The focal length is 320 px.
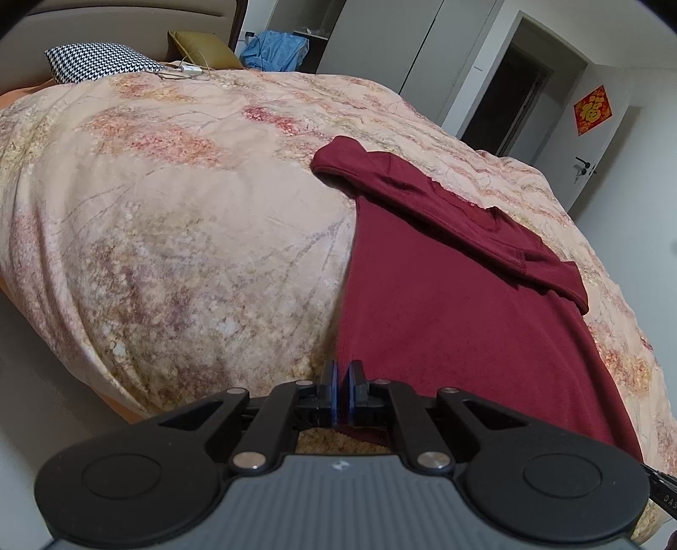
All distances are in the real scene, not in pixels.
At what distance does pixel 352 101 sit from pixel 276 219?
1.133 m

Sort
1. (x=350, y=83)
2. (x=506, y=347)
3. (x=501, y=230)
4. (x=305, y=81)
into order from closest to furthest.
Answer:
(x=506, y=347) < (x=501, y=230) < (x=305, y=81) < (x=350, y=83)

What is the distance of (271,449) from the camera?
63mm

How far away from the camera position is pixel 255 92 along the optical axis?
2.289ft

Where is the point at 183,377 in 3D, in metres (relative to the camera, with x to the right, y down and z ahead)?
(-0.118, 0.063, 0.206)

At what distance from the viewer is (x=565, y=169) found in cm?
199.7

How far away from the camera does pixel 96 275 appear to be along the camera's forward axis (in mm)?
207

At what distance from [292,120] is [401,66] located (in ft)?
8.195

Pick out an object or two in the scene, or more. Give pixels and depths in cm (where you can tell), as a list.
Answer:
- dark red shirt (444,296): 28.7 cm
- olive cushion (199,48): 112.2 cm
- dark doorway (508,97): 327.6 cm
- floral bedspread (169,237): 23.6 cm
- checked pillow (97,68)

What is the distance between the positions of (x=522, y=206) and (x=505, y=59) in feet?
12.985

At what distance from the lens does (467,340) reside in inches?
9.99

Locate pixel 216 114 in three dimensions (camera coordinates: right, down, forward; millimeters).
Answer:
(-234, -331, 481)

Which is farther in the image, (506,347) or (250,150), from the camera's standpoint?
(250,150)

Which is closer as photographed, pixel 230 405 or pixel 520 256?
pixel 230 405

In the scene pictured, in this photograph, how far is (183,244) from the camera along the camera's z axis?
0.236 m

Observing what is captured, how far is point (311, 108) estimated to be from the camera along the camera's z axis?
72.7 cm

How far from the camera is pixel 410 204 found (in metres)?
0.396

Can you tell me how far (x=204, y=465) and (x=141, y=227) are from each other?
0.826 ft
